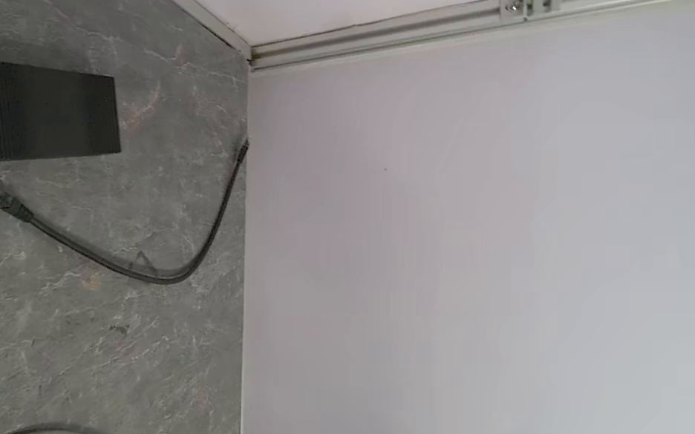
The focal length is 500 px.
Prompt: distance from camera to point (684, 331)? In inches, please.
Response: 26.3 inches

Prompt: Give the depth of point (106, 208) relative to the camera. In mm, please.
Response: 446 millimetres

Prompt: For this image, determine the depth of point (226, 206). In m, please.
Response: 0.675 metres

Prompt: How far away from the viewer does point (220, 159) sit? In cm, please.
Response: 65.9 centimetres

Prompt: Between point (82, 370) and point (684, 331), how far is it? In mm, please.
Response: 654 millimetres

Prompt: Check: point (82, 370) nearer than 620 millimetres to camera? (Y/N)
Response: Y

